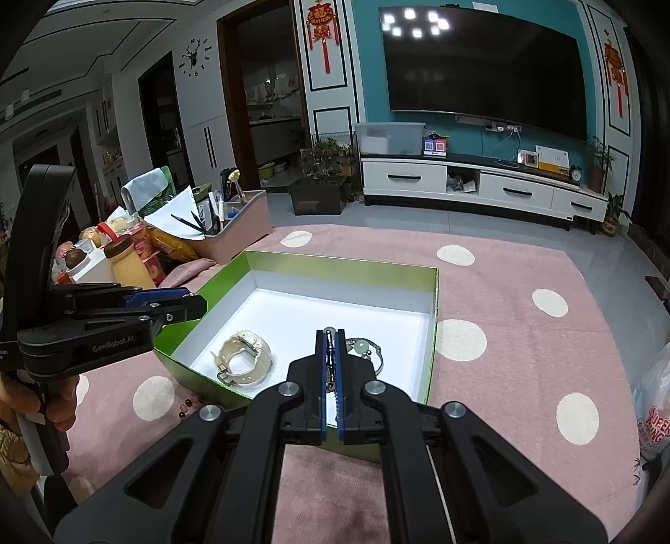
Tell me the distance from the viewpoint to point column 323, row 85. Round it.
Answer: ~6 ft
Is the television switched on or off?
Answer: It appears to be switched off.
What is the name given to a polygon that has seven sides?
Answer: A heptagon.
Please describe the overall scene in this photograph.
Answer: A black gripper is positioned over a table covered with a pink cloth with pale dots, where a shallow green and white box holds a pale watch-like item and a darker metallic item. Various household items are gathered on the left side of the table. Behind it is a living room with a large wall-mounted television, a long white cabinet, potted plants and red hanging decorations.
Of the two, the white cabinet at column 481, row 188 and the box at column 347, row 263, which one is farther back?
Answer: the white cabinet
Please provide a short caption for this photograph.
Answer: A gripper reaches into a shallow green and white box on a polka-dot tablecloth in a living room.
